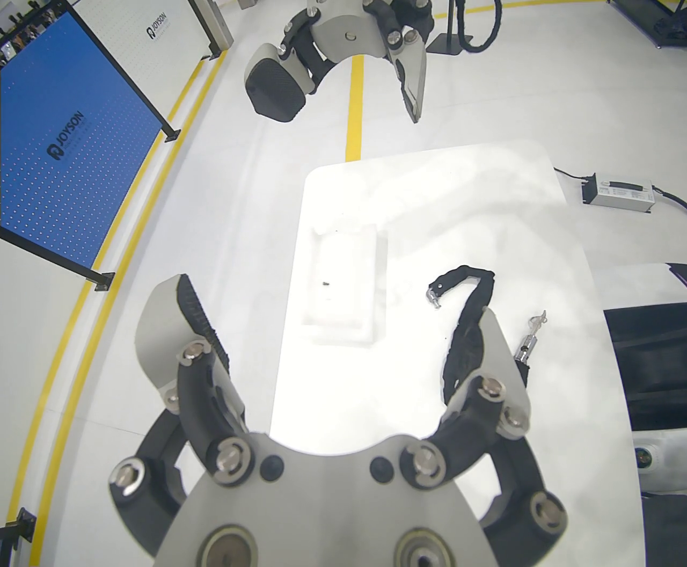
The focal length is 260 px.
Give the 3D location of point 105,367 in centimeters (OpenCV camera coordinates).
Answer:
(-132.3, 47.0, 145.2)

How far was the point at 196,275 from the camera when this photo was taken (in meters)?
1.544

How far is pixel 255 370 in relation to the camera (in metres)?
1.185

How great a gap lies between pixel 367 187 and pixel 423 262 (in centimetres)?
25.8

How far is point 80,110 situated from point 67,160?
1.235 ft

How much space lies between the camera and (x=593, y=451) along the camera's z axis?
0.349m

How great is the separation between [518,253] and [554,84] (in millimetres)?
1849

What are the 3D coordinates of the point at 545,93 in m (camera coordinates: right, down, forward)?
(1.323, -1.187, 1.441)

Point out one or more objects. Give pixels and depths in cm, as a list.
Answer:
- key (538,320): 44.2 cm

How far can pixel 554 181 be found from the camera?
0.535 metres

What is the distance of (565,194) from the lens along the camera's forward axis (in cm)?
116.4

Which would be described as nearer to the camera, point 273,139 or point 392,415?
point 392,415

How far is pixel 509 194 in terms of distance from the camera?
0.554 m

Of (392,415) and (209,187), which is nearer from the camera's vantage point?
(392,415)

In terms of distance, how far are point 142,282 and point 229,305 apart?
2.497 feet

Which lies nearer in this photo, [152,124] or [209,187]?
[209,187]

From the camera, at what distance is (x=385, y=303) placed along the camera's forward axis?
53.0 centimetres

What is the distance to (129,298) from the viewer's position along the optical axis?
1635mm
